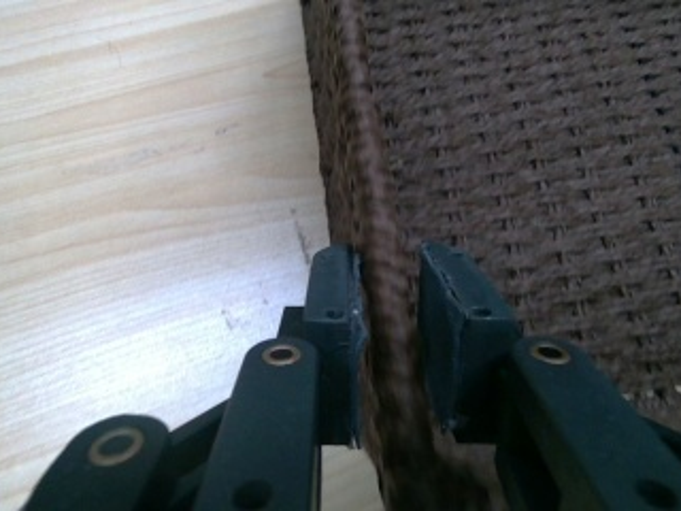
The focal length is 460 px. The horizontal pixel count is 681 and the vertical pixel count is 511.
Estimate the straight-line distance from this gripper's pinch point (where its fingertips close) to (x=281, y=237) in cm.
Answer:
11.7

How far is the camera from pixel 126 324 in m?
0.21

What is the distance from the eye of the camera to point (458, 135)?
0.727ft

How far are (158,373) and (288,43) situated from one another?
18.6 centimetres

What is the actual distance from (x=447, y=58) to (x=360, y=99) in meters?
0.14

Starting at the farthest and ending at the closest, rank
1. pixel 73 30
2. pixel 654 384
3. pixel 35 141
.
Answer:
pixel 73 30, pixel 35 141, pixel 654 384

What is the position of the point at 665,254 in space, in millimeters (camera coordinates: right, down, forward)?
(148, -1, 210)

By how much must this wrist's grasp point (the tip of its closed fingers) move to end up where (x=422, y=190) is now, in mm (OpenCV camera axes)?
(27, -31, 97)

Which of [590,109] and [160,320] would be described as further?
[590,109]

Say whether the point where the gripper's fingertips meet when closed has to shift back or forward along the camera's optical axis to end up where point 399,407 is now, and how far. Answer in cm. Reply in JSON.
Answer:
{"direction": "back", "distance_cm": 2.7}

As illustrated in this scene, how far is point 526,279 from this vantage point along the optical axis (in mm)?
200

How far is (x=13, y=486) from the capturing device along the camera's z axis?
183 mm

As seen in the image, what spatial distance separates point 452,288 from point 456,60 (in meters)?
0.19

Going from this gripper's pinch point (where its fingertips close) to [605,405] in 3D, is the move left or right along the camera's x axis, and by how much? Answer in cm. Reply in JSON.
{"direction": "right", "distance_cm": 2.5}

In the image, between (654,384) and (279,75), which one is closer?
(654,384)

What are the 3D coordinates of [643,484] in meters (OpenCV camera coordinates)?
(0.032, 0.024, 0.049)

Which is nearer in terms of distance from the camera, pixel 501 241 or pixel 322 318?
pixel 322 318

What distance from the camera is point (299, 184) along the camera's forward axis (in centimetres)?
23.2

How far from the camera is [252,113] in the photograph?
0.796ft

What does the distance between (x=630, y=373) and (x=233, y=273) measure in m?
0.18

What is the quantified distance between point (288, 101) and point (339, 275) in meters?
0.18

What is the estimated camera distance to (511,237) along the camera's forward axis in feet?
0.68

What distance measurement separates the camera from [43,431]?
190 millimetres

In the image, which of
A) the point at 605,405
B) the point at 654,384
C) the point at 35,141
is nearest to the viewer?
the point at 605,405

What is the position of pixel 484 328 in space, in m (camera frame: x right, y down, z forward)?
(0.023, 0.012, 0.075)

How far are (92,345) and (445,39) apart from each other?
0.23 meters

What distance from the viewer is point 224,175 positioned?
0.757 feet
